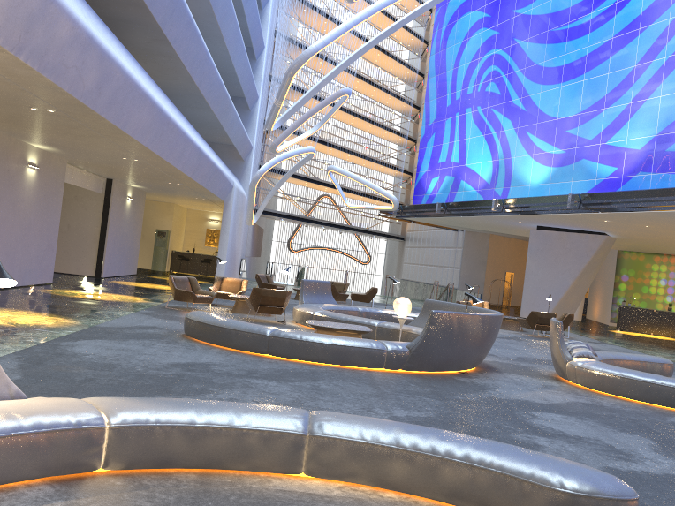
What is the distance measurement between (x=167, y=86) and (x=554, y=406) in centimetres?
1989

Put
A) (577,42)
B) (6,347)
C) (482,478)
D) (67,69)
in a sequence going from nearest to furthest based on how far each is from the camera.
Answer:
(482,478) → (6,347) → (67,69) → (577,42)

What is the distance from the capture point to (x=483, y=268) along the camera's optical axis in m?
47.2

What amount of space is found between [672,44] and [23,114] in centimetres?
2037

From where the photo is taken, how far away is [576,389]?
1212 cm

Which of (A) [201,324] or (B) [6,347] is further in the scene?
(A) [201,324]

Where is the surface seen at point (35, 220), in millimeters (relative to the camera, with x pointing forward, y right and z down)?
(19632, -7584, -821)

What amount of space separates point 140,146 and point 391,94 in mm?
42906

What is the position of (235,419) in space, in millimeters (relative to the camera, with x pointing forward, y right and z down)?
(5378, -702, 1143)

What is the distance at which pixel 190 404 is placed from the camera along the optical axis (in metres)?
5.48

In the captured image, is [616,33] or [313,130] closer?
[616,33]

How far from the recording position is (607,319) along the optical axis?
38442 millimetres

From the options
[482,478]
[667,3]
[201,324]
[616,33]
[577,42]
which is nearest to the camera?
[482,478]

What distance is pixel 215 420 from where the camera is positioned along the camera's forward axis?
5308 mm

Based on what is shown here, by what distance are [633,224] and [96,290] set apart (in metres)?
19.2

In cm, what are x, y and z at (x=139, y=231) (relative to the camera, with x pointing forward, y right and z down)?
(3188, -809, -86)

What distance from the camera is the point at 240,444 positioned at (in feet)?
17.5

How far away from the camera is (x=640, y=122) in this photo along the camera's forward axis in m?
26.2

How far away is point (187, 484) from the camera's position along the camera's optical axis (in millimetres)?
5043

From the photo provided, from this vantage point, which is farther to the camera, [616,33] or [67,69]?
[616,33]

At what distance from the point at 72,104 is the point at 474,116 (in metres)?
27.5

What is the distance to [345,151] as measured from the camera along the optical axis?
5262cm

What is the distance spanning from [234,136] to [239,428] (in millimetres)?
28222
